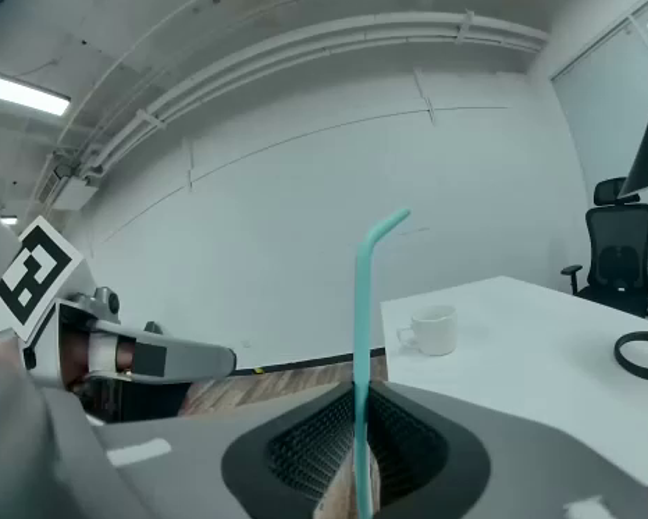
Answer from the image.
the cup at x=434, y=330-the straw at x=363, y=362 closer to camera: The straw.
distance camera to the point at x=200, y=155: 198 cm.
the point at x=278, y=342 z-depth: 188 cm.
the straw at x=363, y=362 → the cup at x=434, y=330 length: 32 cm.
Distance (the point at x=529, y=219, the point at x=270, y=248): 232 cm.
